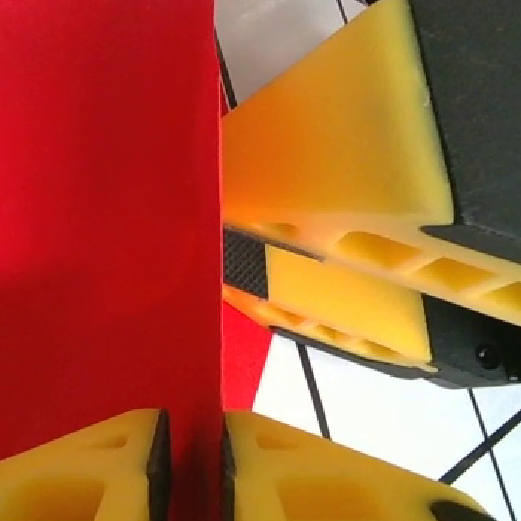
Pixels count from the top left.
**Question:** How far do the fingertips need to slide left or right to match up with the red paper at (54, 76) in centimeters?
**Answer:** left 3.1

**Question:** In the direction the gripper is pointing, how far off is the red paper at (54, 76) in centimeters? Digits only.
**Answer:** 6.2

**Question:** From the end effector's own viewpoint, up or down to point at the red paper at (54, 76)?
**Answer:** up

